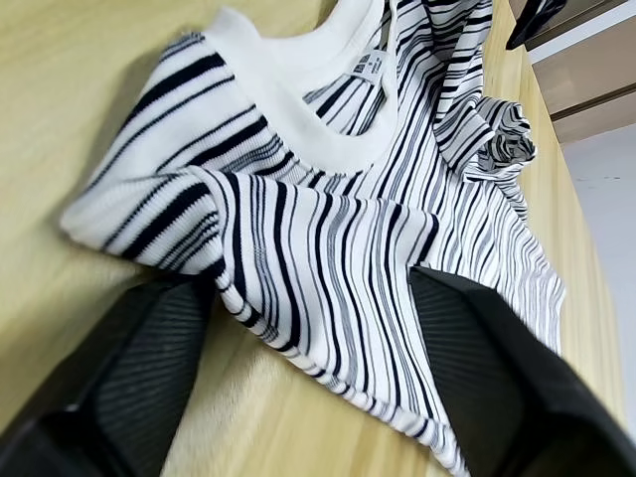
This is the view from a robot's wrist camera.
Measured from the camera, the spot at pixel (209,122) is 94 mm away.
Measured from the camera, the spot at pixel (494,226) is 275 mm away.
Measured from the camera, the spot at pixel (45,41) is 77 mm away.
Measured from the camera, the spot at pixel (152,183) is 79 mm away.
